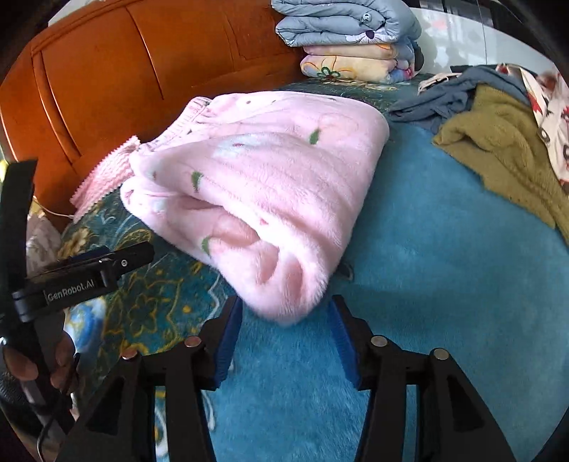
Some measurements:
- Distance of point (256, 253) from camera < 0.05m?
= nope
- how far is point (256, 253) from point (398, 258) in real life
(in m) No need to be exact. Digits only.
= 0.10
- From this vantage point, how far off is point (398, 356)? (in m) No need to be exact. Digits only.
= 0.06
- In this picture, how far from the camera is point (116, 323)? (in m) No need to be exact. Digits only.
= 0.14
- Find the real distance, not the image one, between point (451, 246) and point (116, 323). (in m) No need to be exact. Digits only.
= 0.28
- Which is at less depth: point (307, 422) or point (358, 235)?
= point (307, 422)
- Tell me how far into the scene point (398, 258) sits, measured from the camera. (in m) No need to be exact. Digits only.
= 0.14
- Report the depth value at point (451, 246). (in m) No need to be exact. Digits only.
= 0.13
